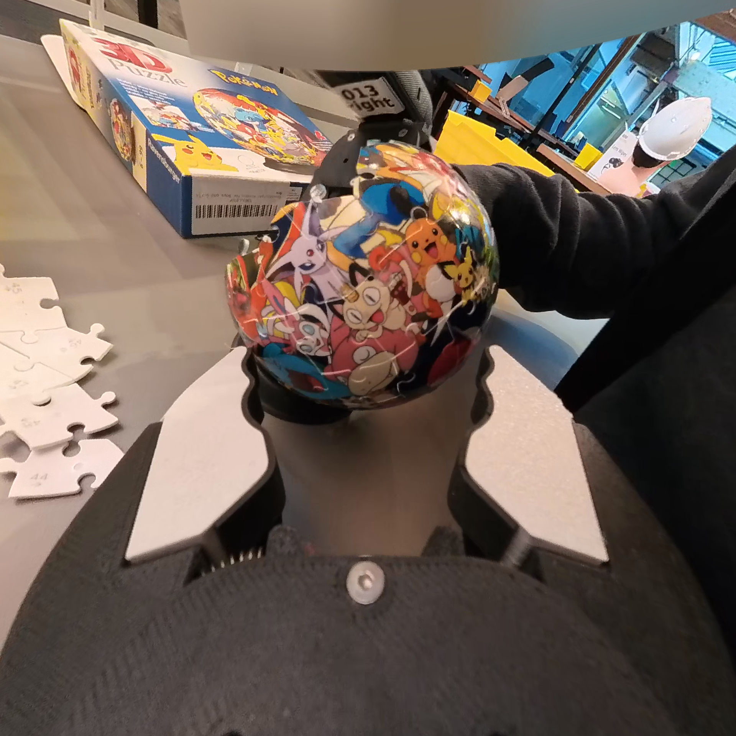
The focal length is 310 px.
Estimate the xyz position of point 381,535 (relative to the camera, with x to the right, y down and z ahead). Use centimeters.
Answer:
(0.7, 8.7, 16.1)

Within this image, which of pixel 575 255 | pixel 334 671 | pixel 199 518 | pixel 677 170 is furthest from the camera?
pixel 677 170

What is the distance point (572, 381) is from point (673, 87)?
7254 mm

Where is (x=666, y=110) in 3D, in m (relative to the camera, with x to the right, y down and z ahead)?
(1.205, -1.039, 1.249)

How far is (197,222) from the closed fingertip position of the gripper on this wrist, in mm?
178

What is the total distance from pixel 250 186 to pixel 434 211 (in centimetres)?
18.6

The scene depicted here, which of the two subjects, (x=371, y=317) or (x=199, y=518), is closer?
(x=199, y=518)

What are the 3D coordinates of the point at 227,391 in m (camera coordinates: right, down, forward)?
(-0.043, 0.007, 0.095)

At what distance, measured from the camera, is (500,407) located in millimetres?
89

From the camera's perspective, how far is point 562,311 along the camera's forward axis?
310 mm

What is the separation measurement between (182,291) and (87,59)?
19.9 cm

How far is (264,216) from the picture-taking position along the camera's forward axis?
10.22 inches

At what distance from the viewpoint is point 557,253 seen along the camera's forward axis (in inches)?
10.32

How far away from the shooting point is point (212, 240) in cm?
24.2

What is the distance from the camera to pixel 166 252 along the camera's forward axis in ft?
0.702

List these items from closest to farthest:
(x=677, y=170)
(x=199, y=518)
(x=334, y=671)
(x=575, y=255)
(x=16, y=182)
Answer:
(x=334, y=671), (x=199, y=518), (x=16, y=182), (x=575, y=255), (x=677, y=170)

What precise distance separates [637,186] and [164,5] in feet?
13.624

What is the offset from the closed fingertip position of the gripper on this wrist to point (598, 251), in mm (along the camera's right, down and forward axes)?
(196, -89, 120)

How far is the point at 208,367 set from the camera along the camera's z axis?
177mm

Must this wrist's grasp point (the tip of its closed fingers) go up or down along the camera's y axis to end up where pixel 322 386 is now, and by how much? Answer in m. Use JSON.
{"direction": "down", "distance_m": 0.018}

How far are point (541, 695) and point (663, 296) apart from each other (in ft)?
0.643

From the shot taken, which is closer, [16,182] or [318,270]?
[318,270]

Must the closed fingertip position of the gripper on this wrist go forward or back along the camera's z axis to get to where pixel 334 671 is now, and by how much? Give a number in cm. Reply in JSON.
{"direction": "back", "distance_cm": 10.2}

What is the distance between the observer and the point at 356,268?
0.103 m

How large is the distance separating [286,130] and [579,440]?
0.363 m

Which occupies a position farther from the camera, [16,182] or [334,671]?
[16,182]

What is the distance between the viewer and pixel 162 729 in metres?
0.036
